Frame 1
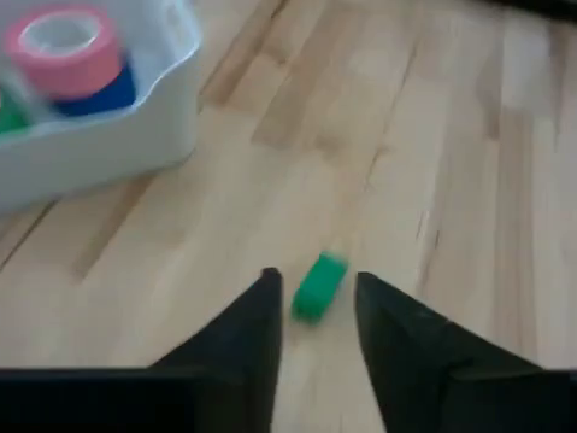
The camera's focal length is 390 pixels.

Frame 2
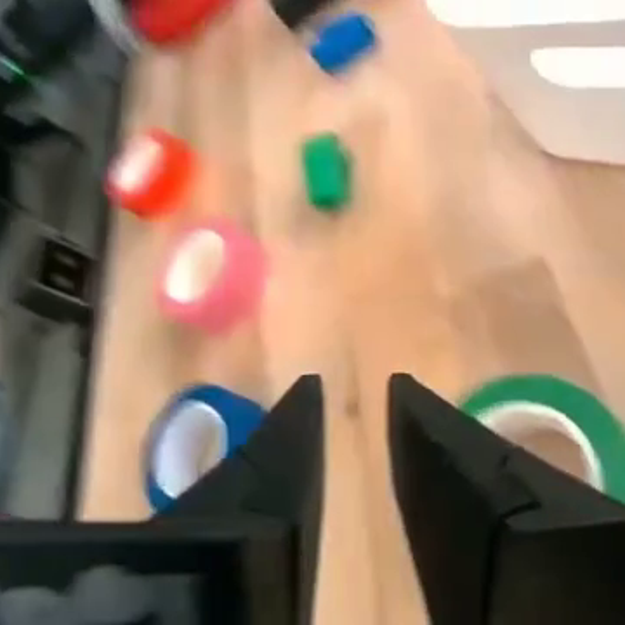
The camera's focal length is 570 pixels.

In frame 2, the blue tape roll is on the left.
